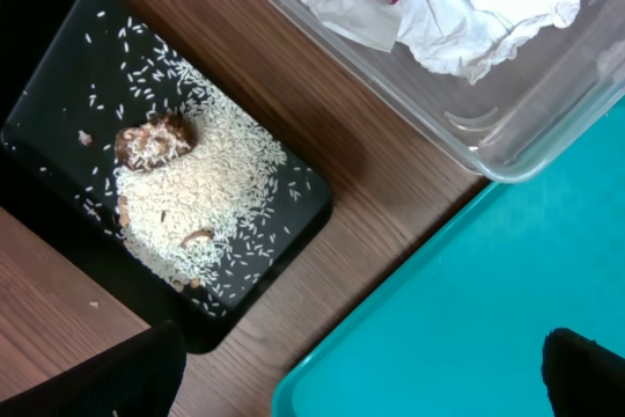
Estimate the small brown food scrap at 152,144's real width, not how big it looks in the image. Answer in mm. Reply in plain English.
My estimate is 32 mm.
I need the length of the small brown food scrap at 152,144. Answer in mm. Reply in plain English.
It comes to about 62 mm.
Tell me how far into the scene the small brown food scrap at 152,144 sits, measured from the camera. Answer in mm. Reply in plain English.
Estimated at 284 mm.
